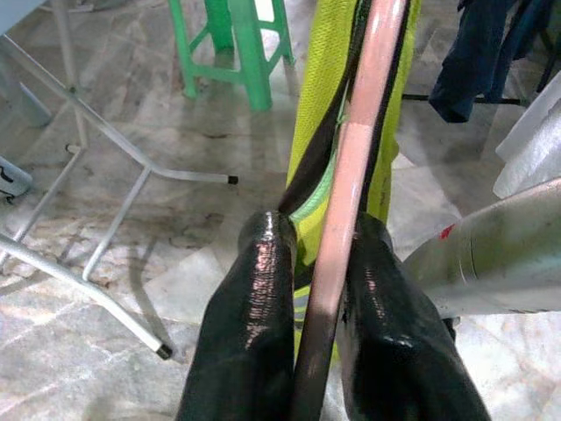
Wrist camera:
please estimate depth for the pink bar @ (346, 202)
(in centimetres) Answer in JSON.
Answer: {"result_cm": 7.1}
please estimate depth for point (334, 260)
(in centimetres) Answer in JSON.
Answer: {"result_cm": 7.0}
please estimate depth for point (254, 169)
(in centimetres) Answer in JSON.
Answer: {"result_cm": 111.1}
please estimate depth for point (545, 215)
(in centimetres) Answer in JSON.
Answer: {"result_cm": 24.4}
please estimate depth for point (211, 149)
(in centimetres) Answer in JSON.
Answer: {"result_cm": 116.4}
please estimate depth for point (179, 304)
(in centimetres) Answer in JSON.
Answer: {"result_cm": 88.9}
